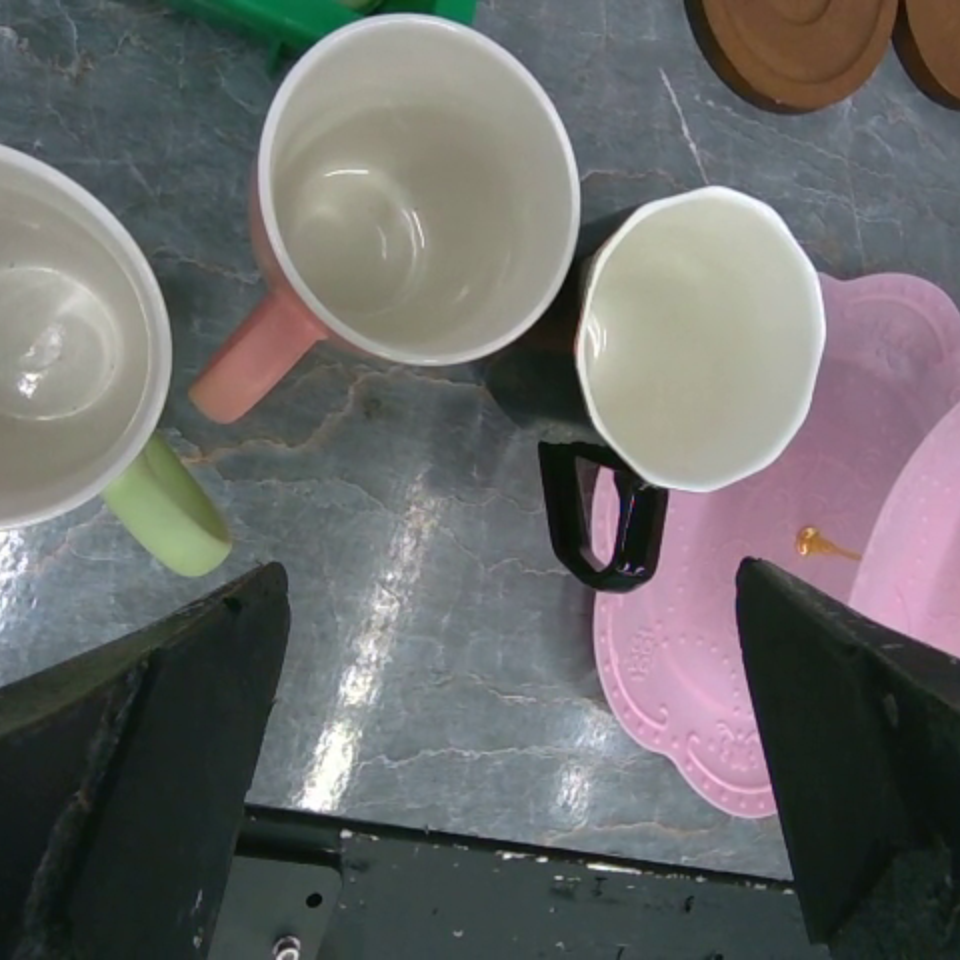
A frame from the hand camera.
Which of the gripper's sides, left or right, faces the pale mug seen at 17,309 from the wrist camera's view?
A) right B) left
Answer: B) left
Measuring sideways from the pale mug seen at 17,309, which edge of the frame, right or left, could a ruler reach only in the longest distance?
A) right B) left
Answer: A) right
